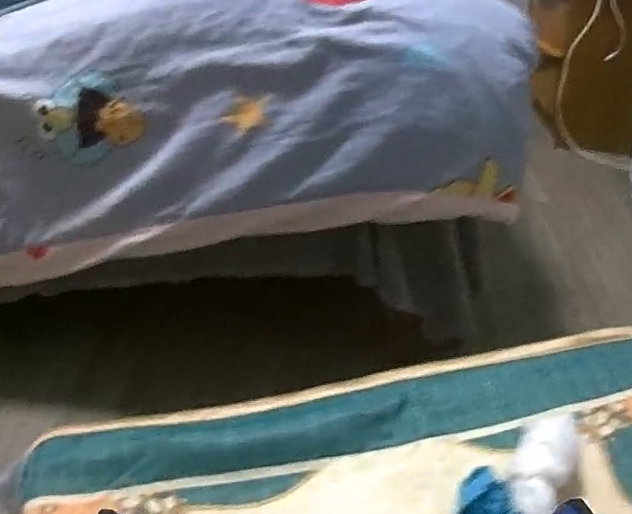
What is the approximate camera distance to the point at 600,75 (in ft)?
4.027

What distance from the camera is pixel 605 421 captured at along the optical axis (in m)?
0.329

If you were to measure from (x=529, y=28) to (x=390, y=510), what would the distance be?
0.489 metres

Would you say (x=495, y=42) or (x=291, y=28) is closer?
(x=495, y=42)

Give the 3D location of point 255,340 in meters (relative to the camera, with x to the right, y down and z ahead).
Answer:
(-0.091, 0.123, 0.783)

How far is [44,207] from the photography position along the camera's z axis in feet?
1.978

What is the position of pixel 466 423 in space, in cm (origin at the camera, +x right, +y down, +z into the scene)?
(10.5, 11.3, 34.3)

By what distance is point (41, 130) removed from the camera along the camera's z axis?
576mm

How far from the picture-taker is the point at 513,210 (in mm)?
480

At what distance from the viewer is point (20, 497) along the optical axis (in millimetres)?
322

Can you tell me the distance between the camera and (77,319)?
86.9 cm

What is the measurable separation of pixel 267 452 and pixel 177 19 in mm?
461

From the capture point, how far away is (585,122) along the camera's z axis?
1.323 metres

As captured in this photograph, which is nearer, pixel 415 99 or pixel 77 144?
pixel 415 99

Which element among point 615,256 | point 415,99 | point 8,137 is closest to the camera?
point 415,99

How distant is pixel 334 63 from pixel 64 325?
2.168 ft

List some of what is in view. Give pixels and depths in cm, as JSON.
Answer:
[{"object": "bed", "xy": [137, 124], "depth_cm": 55.6}, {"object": "white twisted tissue", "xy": [531, 486], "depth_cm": 25.2}]

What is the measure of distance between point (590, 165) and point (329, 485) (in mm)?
1287
